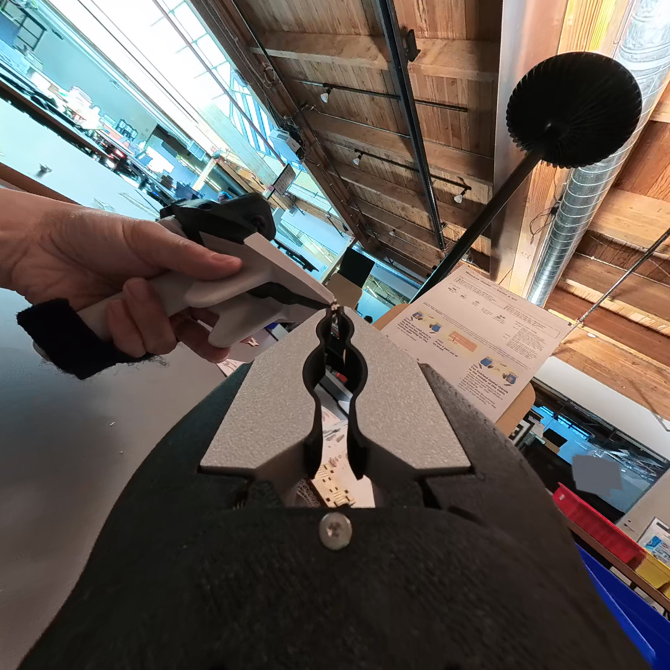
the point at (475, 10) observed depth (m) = 2.3
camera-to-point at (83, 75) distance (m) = 4.2
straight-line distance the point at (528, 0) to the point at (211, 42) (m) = 5.3
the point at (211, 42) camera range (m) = 4.5
